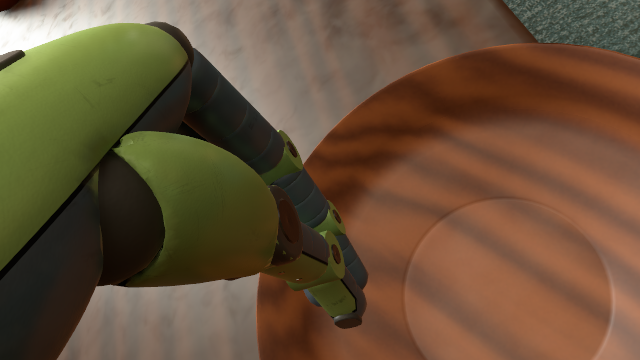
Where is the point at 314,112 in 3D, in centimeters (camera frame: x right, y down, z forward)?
(-0.5, -6.2, 46.1)

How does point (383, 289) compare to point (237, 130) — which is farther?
point (383, 289)

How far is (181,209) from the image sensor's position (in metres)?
0.083

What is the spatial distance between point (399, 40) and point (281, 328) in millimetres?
266

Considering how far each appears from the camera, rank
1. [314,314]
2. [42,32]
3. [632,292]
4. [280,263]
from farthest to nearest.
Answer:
[42,32] → [314,314] → [632,292] → [280,263]

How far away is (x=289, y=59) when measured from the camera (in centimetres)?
51.0

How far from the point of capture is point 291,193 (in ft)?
0.562

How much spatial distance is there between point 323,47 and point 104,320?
341mm

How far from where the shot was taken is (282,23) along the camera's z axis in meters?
0.540

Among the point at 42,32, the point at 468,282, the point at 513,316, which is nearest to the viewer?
the point at 513,316

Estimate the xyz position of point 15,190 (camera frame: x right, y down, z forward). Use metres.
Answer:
(-0.037, 0.001, 0.061)

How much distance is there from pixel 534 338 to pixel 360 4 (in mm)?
339

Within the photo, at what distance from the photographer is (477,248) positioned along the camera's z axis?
1.072 ft

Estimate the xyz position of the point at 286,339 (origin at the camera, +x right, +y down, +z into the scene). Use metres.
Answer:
(-0.021, 0.102, 0.322)

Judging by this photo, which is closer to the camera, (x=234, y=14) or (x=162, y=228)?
(x=162, y=228)

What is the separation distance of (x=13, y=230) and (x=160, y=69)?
5.2cm

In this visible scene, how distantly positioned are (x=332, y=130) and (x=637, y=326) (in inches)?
8.33

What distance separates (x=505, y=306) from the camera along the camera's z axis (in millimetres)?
304

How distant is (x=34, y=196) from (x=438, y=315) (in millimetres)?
294

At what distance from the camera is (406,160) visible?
0.364 metres

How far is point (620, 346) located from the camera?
0.867 feet

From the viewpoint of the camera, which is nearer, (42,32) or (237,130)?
(237,130)

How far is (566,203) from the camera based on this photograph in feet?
1.008
